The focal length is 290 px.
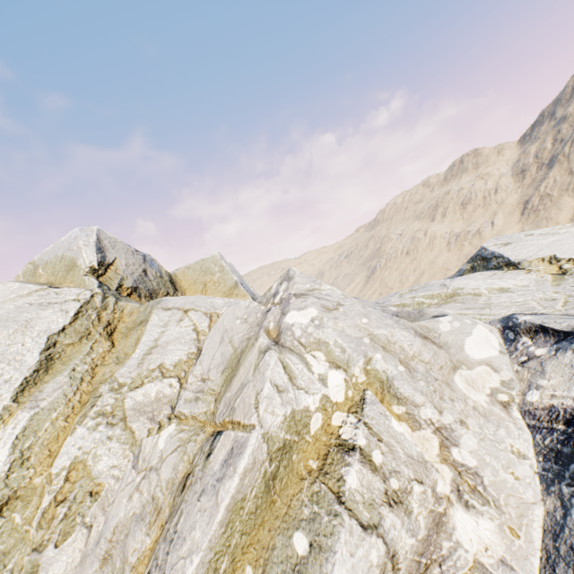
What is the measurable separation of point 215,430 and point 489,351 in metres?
5.16

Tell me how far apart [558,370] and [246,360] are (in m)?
5.50

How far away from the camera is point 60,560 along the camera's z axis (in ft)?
19.4

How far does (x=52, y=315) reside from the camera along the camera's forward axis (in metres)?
9.45

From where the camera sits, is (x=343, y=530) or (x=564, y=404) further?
(x=564, y=404)

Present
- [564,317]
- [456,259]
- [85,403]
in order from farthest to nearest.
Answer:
[456,259] → [85,403] → [564,317]

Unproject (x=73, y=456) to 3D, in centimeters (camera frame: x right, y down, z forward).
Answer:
(-530, 421, 711)

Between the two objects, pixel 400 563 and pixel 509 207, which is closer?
pixel 400 563

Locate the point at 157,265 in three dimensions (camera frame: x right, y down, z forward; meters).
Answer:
(-6.81, -1.15, 15.08)

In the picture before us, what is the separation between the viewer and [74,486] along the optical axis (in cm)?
674

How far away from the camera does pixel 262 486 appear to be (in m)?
4.17

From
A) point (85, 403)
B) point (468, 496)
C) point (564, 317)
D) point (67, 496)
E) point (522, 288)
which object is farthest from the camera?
point (522, 288)

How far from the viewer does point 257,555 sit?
3963 mm

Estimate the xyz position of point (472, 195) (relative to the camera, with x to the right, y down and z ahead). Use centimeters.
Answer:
(4731, -2325, 7331)

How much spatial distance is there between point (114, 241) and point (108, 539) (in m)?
10.9

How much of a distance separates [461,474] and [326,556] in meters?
2.03

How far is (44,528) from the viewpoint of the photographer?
244 inches

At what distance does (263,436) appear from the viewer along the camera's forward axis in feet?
13.8

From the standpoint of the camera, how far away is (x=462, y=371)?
15.6ft

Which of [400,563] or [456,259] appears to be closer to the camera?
[400,563]

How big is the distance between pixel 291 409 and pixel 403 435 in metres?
1.67

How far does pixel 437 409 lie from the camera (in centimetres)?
432

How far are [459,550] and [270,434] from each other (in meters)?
2.69
